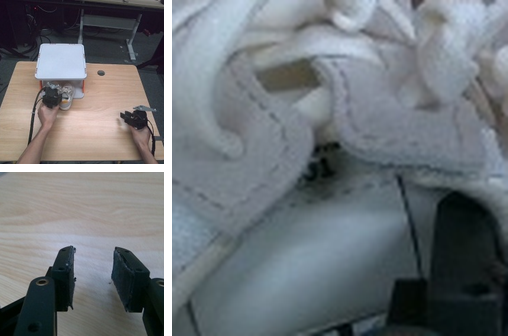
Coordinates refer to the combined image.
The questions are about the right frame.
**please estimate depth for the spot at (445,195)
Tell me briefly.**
Depth: 3.8 inches.

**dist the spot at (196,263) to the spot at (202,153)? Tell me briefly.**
That's roughly 0.6 inches.

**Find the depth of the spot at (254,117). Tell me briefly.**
3.7 inches.

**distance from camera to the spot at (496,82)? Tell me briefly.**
Maybe 4.1 inches.

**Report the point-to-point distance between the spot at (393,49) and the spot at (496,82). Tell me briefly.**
That's roughly 0.7 inches.

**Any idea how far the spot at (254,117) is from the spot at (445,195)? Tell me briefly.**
Around 1.1 inches, point to point.

